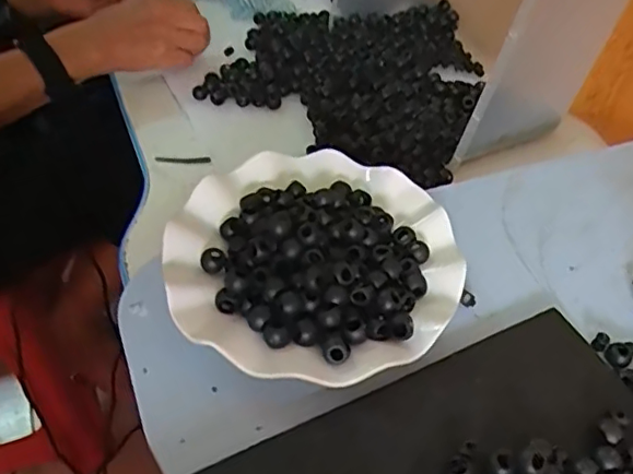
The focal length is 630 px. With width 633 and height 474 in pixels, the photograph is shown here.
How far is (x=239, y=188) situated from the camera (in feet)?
1.41

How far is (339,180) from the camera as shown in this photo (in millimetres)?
447

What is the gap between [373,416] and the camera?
337mm

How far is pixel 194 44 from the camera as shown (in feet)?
2.28

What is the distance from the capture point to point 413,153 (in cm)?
58.6

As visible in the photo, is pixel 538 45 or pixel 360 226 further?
pixel 538 45

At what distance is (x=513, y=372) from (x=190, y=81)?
0.48 meters

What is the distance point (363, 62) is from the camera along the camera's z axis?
0.71 meters

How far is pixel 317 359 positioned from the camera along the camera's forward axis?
13.89 inches

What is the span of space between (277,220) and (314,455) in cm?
14.5

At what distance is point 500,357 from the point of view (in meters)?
0.37

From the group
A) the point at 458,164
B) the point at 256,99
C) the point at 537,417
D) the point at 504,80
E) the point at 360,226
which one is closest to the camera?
the point at 537,417

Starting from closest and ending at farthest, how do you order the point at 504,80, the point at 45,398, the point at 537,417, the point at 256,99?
the point at 537,417 < the point at 504,80 < the point at 256,99 < the point at 45,398

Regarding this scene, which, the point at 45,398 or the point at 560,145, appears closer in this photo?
the point at 560,145

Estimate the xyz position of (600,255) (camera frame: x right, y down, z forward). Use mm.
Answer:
(205, 13, 445)

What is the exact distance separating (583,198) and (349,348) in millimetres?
248

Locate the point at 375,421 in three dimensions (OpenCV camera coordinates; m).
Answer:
(0.032, 0.098, 0.335)

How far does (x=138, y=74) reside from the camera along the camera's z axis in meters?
0.64

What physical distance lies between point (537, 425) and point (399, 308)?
97 millimetres

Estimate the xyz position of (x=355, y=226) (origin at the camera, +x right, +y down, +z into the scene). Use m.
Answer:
(0.025, -0.007, 0.401)

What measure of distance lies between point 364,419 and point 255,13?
1.973ft

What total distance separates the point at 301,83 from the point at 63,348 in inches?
20.95
